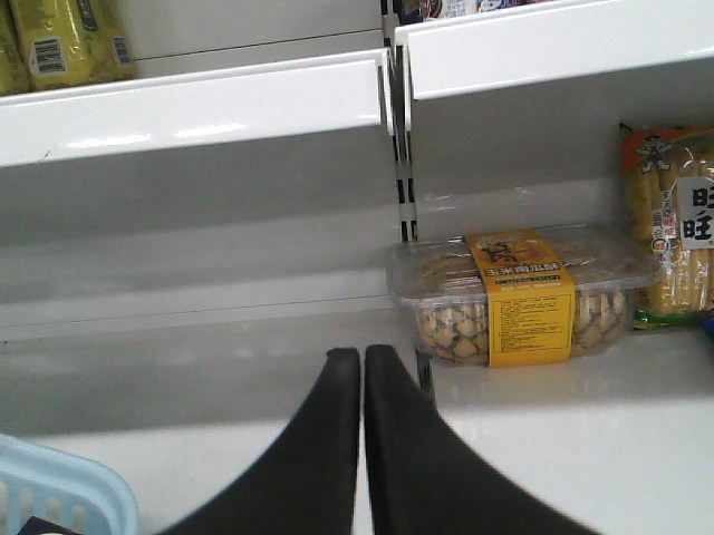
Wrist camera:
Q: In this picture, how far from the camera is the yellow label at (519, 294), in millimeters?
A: 467 mm.
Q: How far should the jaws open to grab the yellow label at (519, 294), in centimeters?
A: 7.2 cm.
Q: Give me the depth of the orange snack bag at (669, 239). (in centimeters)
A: 52.9 cm.
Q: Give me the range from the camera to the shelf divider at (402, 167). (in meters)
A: 0.599 m.
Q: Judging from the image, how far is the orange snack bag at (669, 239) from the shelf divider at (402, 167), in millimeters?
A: 270 mm.
